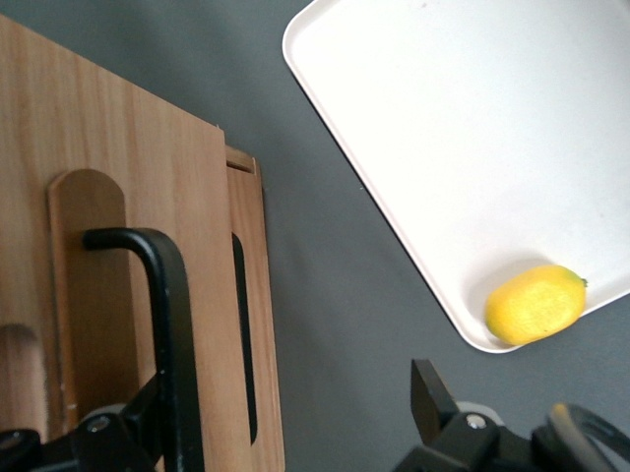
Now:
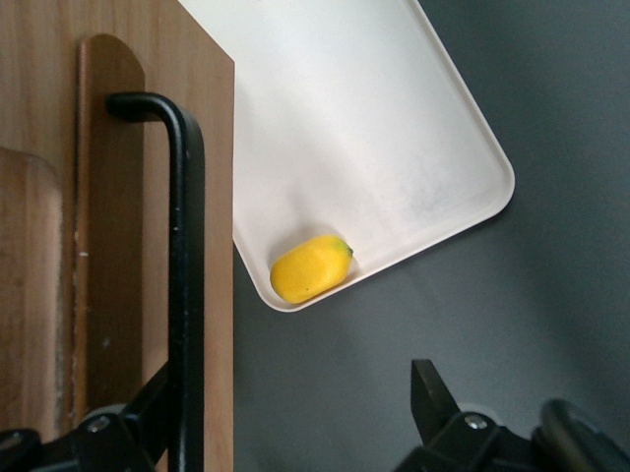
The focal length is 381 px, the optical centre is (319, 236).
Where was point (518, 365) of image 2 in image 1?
out of view
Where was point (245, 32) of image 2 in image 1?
[410, 44]
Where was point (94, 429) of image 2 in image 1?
on the gripper
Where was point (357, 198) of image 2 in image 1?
[570, 219]
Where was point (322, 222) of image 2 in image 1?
[527, 249]
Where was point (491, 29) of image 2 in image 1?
out of view
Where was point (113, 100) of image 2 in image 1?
moved
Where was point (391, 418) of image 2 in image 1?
out of view
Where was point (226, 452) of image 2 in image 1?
out of view
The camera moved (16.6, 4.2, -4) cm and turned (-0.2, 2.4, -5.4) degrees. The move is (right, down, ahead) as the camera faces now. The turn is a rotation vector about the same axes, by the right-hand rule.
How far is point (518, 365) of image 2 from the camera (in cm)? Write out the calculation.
Same point in image 1: out of view, so can't triangulate
Estimated depth ≈ 34.5 cm
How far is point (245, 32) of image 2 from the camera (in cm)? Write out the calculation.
Same point in image 1: (410, 44)
Lens distortion: small
Corrected for the turn = (410, 44) rotated by (0.2, -2.4, 5.4) degrees = (411, 53)
Shift in x = 411 - 245 = 166 px
Pixels from centre = 411 - 319 = 92 px
Depth = (focal length * move right - pixels from centre * move ahead) / shift = (381 * 16.6 - 92 * (-4)) / 166 = (6324.6 - (-368)) / 166 = 6692.6 / 166 = 40.3 cm
